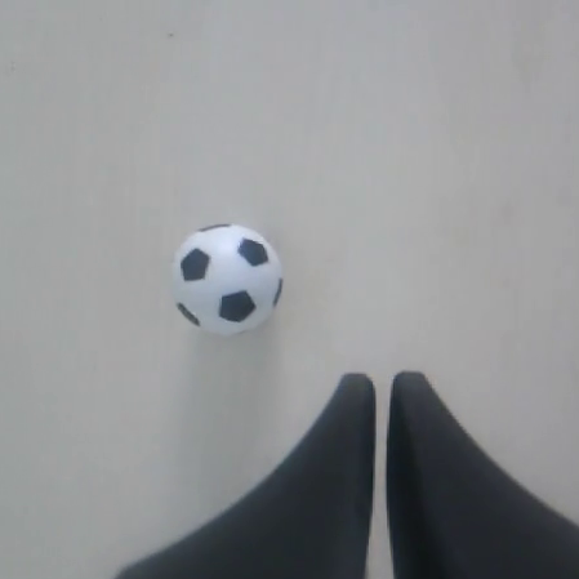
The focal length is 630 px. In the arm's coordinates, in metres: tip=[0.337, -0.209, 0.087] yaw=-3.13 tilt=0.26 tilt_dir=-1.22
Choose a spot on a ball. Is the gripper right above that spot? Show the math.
Ball: at (227, 283)
Spot straight below the gripper: (413, 341)
Error right in the image ~ -0.053 m
Error up in the image ~ 0.024 m
Image right, in the arm's axes = (cos(yaw), sin(yaw)) = (cos(-3.13), sin(-3.13)) = (-1.000, -0.012)
Image up, in the arm's axes = (-sin(yaw), cos(yaw)) = (0.012, -1.000)
Move = error right * image right + error up * image up = -0.053 * (-1.000, -0.012) + 0.024 * (0.012, -1.000) = (0.053, -0.023) m
New position = tip + move = (0.337, -0.209) + (0.053, -0.023) = (0.390, -0.232) m
Distance to move = sqrt(0.053**2 + (-0.023)**2) = 0.058 m
Lined up (within 0.02 m)? 0.058 >= 0.02, so no
